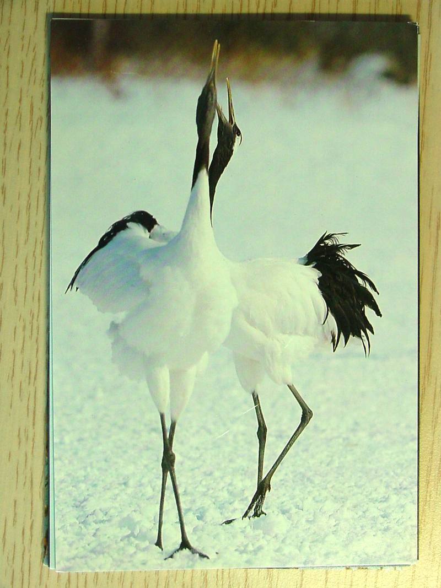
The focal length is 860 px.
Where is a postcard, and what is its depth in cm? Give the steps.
Position in the image: (234, 291)
Edges: (234, 20), (234, 563)
Apparent size = 563 − 20 = 543 px
Actual size ≈ 14.8 cm
Distance = focal length × actual size / apparent size = 860 × 14.8 / 543 = 23.4 cm
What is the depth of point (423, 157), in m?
0.239
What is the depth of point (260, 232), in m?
0.235
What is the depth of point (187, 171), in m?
0.234
